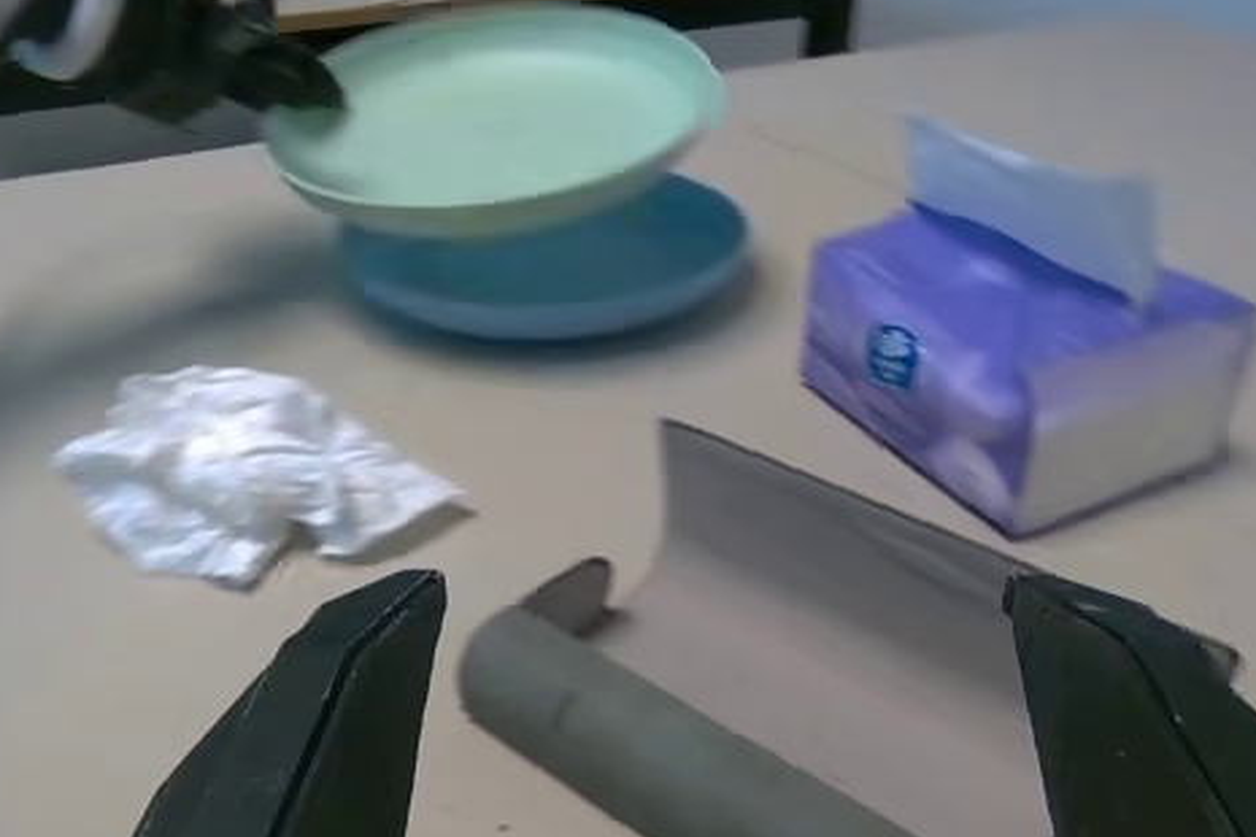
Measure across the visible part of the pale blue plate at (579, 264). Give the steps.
Actual span ~ 17.2 cm
Endpoints: (364, 299), (748, 238)
Span in the image = sqrt((748 - 364)**2 + (299 - 238)**2) = 389 px
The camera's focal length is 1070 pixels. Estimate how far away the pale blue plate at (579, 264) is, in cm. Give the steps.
Distance = focal length * actual span / span in the image = 1070 * 17.2 / 389 = 47.3 cm
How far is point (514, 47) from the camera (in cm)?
51.1
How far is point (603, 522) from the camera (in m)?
0.340
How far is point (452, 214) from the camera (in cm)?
39.3
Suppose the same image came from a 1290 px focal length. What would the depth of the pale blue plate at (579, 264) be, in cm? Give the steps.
Distance = focal length * actual span / span in the image = 1290 * 17.2 / 389 = 57.0 cm
